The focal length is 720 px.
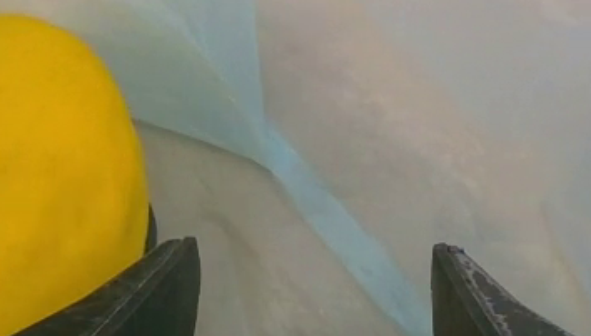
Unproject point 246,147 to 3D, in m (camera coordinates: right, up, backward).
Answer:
(-0.014, 0.006, -0.214)

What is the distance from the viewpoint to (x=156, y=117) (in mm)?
214

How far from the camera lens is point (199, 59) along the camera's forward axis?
21.4 cm

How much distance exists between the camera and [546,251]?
8.67 inches

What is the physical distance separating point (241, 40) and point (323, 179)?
4.8cm

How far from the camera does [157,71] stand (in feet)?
0.70

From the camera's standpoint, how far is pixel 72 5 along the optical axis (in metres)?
0.22

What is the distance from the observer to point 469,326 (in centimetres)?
10.3

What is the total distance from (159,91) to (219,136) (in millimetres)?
22

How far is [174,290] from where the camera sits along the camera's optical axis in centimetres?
13.2

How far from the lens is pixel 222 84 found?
0.702 feet

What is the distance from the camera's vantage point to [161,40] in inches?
8.46

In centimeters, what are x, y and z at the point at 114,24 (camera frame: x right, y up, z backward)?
(-5.4, 4.3, -21.7)

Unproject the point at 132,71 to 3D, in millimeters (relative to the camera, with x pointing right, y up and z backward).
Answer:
(-47, 29, -214)
